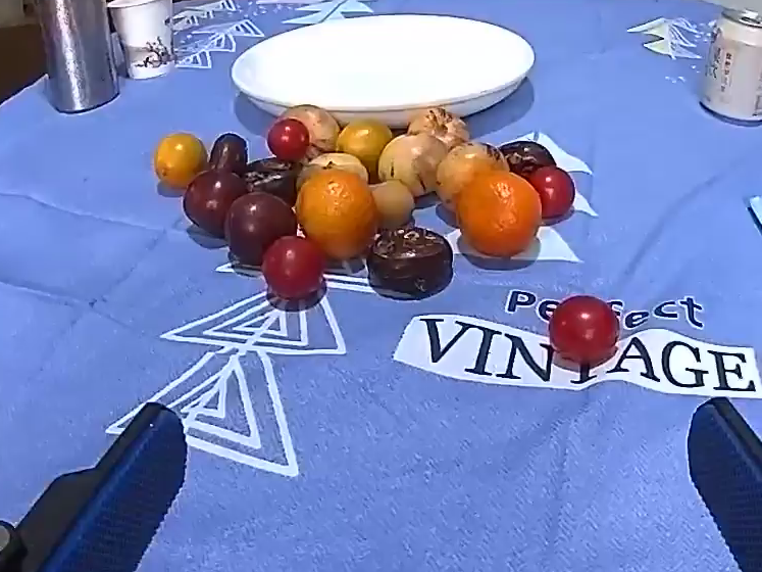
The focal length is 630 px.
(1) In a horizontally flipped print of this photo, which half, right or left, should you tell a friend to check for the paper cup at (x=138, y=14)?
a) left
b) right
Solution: b
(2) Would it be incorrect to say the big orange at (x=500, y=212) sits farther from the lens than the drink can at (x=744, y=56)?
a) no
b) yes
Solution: b
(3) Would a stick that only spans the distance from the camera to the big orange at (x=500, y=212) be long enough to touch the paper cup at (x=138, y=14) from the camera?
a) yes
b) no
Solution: b
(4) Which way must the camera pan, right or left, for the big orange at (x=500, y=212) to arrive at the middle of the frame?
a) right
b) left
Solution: a
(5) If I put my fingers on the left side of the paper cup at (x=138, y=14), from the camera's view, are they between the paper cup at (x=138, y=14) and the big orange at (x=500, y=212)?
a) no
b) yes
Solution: a
